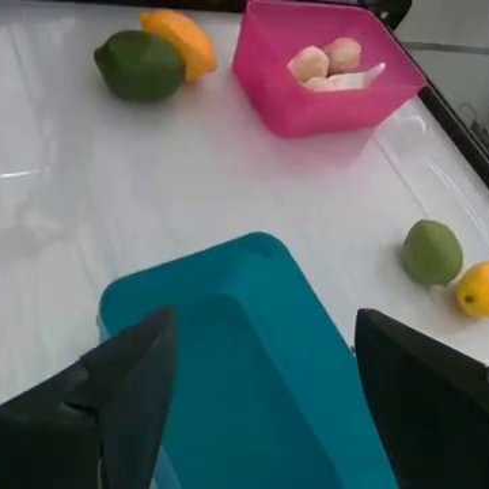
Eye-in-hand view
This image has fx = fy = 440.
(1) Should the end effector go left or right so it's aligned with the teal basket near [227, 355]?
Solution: left
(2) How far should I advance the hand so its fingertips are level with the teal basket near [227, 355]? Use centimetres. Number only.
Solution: 16.2
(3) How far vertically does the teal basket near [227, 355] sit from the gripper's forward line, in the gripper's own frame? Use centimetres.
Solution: 12.1 down
